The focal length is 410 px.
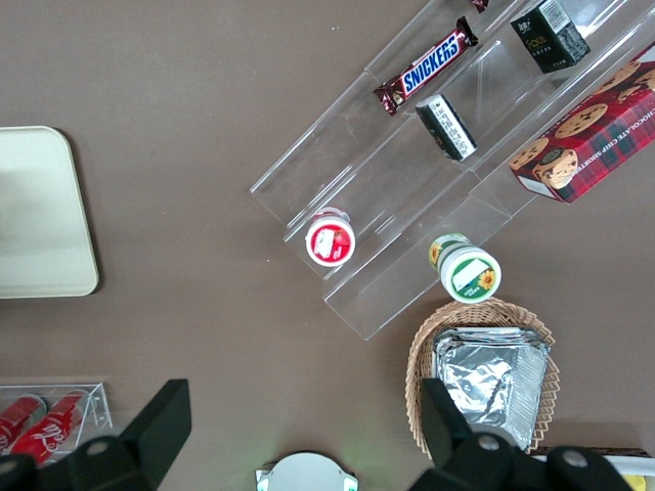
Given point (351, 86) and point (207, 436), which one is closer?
point (351, 86)

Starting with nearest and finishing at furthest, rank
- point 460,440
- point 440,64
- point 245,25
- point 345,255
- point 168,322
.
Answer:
point 460,440 → point 345,255 → point 440,64 → point 245,25 → point 168,322

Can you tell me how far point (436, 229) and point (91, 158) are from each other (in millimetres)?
476

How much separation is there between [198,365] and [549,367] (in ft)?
1.776

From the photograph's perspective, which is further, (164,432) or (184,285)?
(184,285)

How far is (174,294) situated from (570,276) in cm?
59.7

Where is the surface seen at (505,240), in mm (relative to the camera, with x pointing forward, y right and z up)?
(593, 250, 2)

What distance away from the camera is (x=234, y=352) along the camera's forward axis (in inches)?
25.56

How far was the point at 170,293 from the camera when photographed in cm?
62.2

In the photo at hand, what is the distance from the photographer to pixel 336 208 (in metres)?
0.539

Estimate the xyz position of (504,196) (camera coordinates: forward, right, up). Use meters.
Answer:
(0.469, 0.196, 0.053)

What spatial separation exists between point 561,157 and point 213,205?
43.7 centimetres

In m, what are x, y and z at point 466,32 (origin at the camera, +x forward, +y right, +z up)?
(0.459, 0.149, 0.236)

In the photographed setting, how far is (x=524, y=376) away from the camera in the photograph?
582 mm

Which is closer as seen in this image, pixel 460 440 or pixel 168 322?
pixel 460 440

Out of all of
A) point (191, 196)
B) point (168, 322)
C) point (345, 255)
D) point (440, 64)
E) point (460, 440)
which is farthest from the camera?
point (168, 322)

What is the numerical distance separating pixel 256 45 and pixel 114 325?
0.470 meters

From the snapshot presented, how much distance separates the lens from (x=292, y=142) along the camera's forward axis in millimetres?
560

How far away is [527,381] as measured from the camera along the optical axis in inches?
22.92

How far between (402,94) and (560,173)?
0.686 feet

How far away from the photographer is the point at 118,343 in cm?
64.9

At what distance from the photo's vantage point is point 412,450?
2.341ft

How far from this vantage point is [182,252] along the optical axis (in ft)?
1.980
